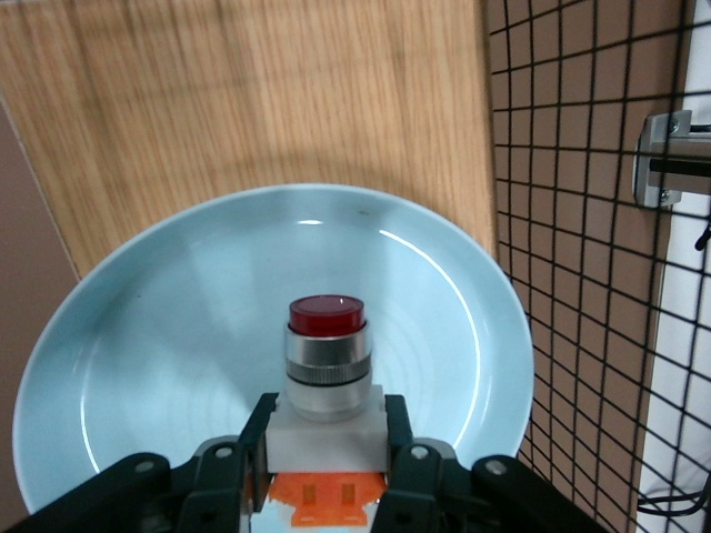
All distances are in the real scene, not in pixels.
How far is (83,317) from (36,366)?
0.02 metres

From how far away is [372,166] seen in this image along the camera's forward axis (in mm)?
153

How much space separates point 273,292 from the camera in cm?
15.2

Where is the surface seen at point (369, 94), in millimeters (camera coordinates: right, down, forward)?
(4, -60, 145)

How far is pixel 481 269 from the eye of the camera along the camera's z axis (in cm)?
15.6

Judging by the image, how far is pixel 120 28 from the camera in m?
0.12

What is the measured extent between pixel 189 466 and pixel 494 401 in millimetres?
126

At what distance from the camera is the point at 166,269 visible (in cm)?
13.5

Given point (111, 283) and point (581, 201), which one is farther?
point (581, 201)

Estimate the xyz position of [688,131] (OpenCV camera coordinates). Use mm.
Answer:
(280, -119, 363)

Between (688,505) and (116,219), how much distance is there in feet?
2.42

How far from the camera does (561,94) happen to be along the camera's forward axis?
33.4 centimetres

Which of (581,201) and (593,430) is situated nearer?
(581,201)

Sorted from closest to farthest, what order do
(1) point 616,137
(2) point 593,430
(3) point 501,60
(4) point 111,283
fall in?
(4) point 111,283
(3) point 501,60
(1) point 616,137
(2) point 593,430

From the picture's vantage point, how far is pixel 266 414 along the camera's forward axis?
0.467 ft

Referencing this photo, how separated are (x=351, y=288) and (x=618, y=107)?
320 mm

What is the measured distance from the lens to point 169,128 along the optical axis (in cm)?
13.3
